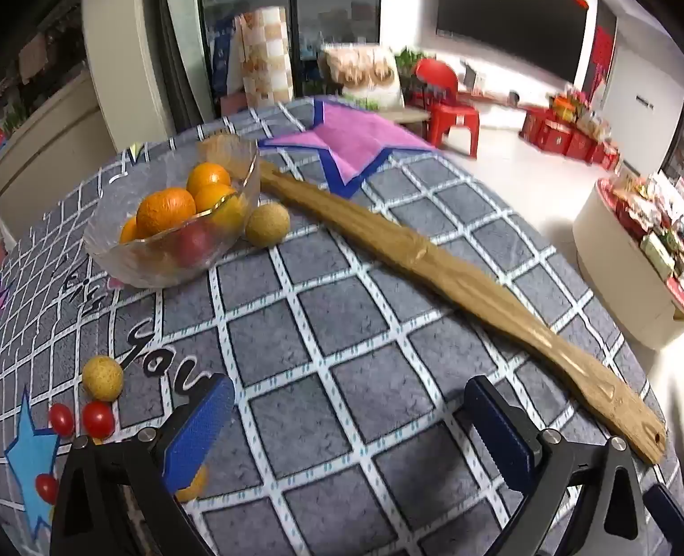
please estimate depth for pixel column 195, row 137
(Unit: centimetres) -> Depth: 27.7 cm.
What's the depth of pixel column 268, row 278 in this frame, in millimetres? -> About 145 mm from the camera.
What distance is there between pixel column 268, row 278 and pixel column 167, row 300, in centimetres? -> approx 6.3 cm
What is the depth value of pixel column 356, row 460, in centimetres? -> 8.9 cm or so.
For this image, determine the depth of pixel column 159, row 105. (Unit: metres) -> Around 0.877 m.
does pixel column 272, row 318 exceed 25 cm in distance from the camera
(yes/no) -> No
